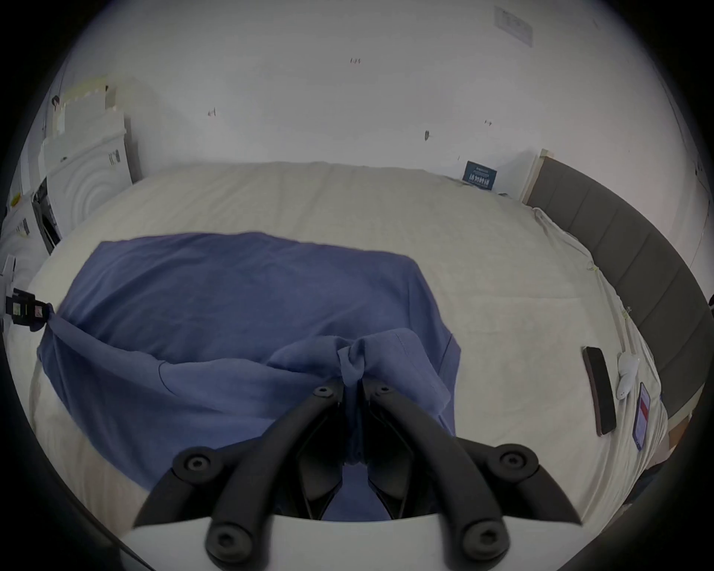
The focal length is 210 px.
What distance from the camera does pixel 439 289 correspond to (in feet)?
0.860

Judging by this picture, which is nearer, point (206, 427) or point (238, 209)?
point (206, 427)

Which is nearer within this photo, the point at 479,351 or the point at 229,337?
the point at 229,337

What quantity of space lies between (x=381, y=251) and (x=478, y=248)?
0.686ft

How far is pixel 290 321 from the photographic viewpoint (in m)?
0.194

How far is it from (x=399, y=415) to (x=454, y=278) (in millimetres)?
253

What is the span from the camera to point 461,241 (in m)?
0.363

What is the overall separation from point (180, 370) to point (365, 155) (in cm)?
93.7

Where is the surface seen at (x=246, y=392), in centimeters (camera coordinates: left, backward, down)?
(8.2, -13.0, 7.8)

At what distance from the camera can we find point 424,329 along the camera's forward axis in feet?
0.668

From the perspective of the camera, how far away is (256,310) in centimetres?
19.8

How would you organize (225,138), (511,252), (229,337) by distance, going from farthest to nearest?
1. (225,138)
2. (511,252)
3. (229,337)

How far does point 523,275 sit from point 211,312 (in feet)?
1.586

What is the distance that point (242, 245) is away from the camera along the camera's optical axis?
0.260 m

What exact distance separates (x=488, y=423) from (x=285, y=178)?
0.664 meters

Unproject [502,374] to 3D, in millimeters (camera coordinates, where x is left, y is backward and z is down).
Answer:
(-157, -182, 96)

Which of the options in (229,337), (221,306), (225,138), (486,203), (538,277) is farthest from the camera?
(225,138)

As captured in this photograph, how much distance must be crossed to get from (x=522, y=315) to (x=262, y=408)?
333 millimetres

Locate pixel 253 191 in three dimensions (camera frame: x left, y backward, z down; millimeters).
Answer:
(248, -436, -226)

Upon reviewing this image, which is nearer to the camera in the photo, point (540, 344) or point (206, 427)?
point (206, 427)

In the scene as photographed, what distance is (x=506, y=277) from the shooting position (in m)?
0.301

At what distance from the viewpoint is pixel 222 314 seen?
188mm

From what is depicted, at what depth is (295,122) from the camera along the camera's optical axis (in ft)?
2.257
